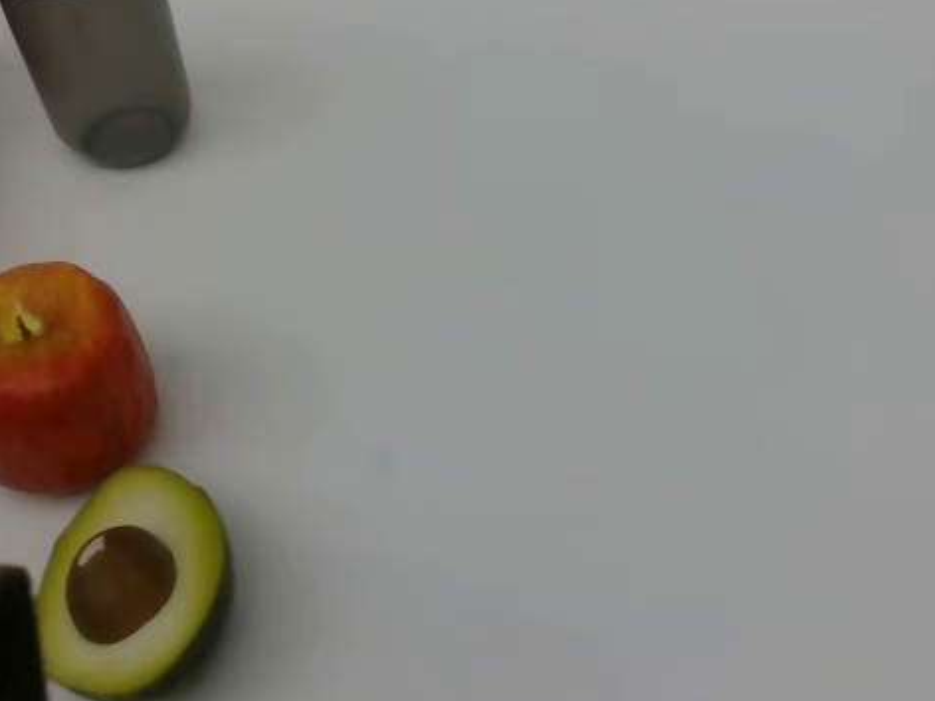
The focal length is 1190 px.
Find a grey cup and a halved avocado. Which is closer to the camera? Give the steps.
Grey cup: pixel (88, 32), depth ≈ 51.3 cm
Halved avocado: pixel (133, 579), depth ≈ 36.9 cm
Depths: 36.9 < 51.3
Answer: halved avocado
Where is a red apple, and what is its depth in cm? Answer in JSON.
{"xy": [42, 373], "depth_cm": 40.1}
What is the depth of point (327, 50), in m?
0.642
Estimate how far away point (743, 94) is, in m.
0.608
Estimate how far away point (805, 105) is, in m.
0.601
